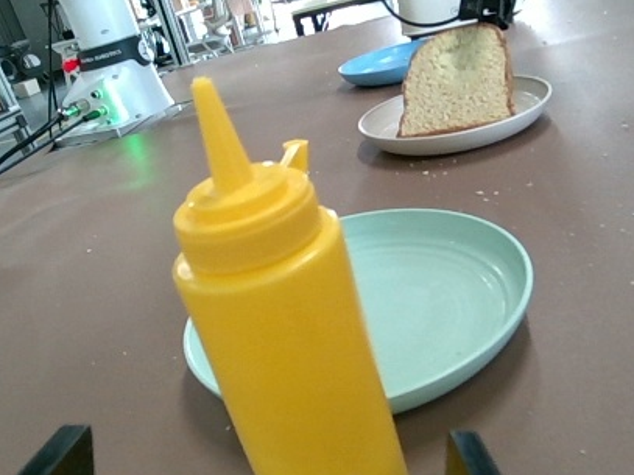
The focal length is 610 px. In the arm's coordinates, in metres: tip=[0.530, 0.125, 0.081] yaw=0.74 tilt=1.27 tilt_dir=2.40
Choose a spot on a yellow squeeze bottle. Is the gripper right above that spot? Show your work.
Yellow squeeze bottle: at (260, 271)
Going straight down, the gripper lands at: (275, 443)
Gap right in the picture ≈ 0.012 m (measured in the arm's xy plane; from this camera angle, the point appears left of the landing spot)
Gap up in the picture ≈ 0.003 m
Picture right, in the arm's axes = (cos(yaw), sin(yaw)) = (cos(0.74), sin(0.74)) = (0.738, 0.674)
Picture up, in the arm's axes = (-sin(yaw), cos(yaw)) = (-0.674, 0.738)
Move = gap right × picture right + gap up × picture up = 0.012 × (0.738, 0.674) + 0.003 × (-0.674, 0.738) = (0.007, 0.010) m
New position = tip + move = (0.530, 0.125) + (0.007, 0.010) = (0.537, 0.135) m
Distance to move = √(0.007² + 0.010²) = 0.012 m
Lined up (within 0.02 m)? 0.012 < 0.02, so yes
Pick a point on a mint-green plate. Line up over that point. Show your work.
Mint-green plate: at (444, 279)
Going straight down, the gripper lands at: (275, 443)
Gap right in the picture ≈ 0.073 m
Gap up in the picture ≈ 0.194 m
Picture right, in the arm's axes = (cos(yaw), sin(yaw)) = (cos(0.74), sin(0.74)) = (0.738, 0.674)
Picture up, in the arm's axes = (-sin(yaw), cos(yaw)) = (-0.674, 0.738)
Move = gap right × picture right + gap up × picture up = 0.073 × (0.738, 0.674) + 0.194 × (-0.674, 0.738) = (-0.077, 0.192) m
New position = tip + move = (0.530, 0.125) + (-0.077, 0.192) = (0.453, 0.317) m
Distance to move = √((-0.077)² + 0.192²) = 0.207 m
Already lined up (within 0.02 m)? 0.207 ≥ 0.02, so no
